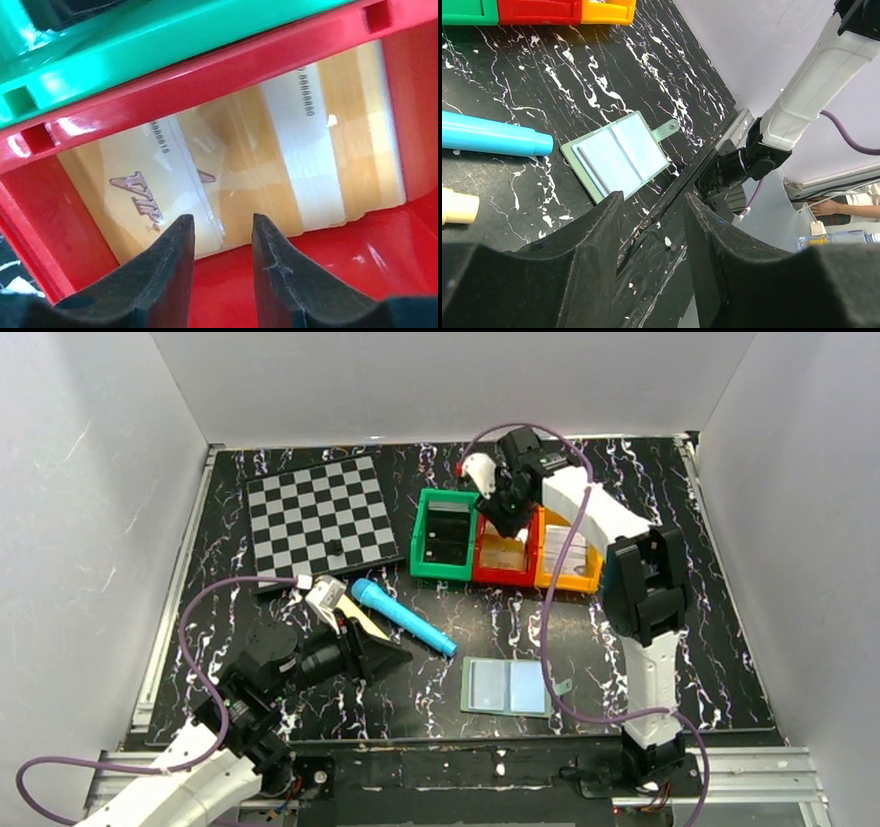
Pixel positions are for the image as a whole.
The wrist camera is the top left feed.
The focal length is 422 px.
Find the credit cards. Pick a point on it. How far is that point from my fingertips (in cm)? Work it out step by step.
Where the fingertips would meet: pixel (222, 225), depth ~ 14.9 cm
Credit cards: pixel (237, 166), depth ~ 18.2 cm
Ahead = object depth - fingertip depth = 18.2 - 14.9 = 3.3 cm
Right of the fingertips ~ 0.6 cm
Down from the fingertips ~ -2.1 cm
Total distance = sqrt(ahead**2 + right**2 + down**2) = sqrt(3.3**2 + 0.6**2 + (-2.1)**2) = 4.0 cm
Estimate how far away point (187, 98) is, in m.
0.104
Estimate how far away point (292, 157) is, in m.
0.180
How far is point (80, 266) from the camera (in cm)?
17.8
